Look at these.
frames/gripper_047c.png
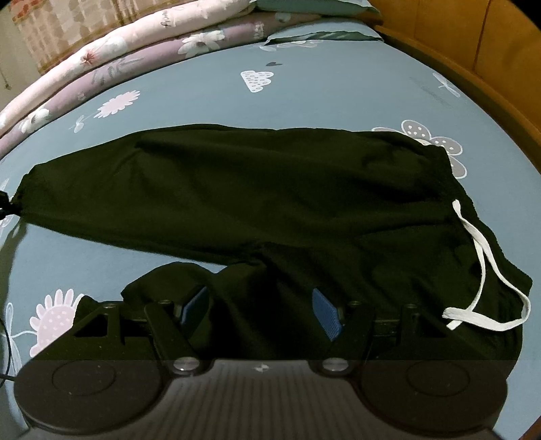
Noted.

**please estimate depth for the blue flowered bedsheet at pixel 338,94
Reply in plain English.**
I'd say 41.7 cm.

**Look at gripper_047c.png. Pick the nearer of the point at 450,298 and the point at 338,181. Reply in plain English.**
The closer one is the point at 450,298.

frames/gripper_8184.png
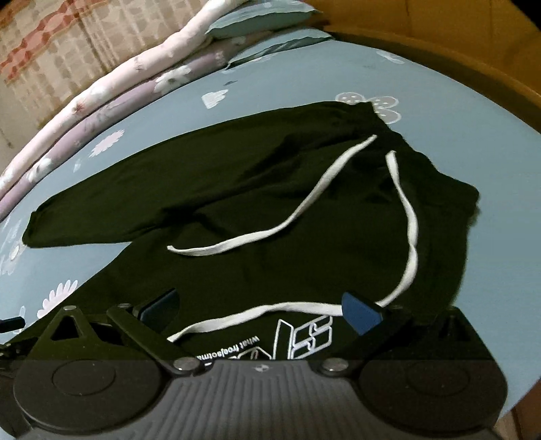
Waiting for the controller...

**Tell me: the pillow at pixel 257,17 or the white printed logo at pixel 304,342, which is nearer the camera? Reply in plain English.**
Should be the white printed logo.

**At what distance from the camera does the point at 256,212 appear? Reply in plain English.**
Depth: 25.9 cm.

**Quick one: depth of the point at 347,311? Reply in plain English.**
The depth is 12.2 cm.

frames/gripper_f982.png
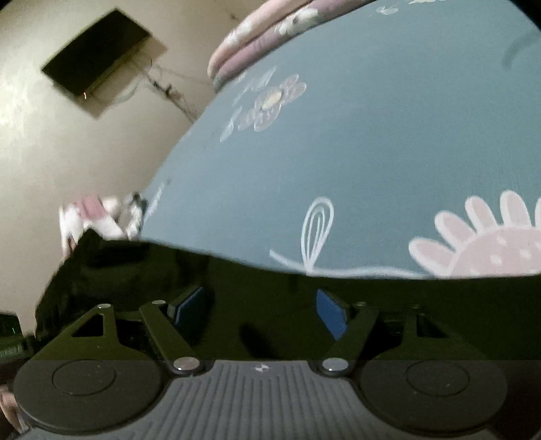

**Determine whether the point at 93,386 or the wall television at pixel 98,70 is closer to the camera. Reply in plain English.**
Going with the point at 93,386.

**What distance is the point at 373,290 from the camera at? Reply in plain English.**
It's about 13.2 cm away.

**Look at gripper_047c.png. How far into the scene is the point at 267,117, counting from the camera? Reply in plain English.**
Maybe 38.7 cm.

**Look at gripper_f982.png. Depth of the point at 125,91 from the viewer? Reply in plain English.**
It's 130.6 cm away.

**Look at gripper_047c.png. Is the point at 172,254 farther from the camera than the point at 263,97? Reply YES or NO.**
NO.

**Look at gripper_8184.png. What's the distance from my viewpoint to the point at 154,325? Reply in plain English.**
About 9.7 cm from the camera.

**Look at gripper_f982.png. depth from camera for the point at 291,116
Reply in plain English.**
34.7 cm.

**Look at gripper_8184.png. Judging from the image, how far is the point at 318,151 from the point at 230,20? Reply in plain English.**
The distance is about 78.3 cm.

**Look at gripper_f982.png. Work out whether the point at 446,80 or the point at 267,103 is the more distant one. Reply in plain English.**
I'd go with the point at 267,103.

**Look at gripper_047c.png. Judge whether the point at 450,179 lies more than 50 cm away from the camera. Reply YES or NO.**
NO.

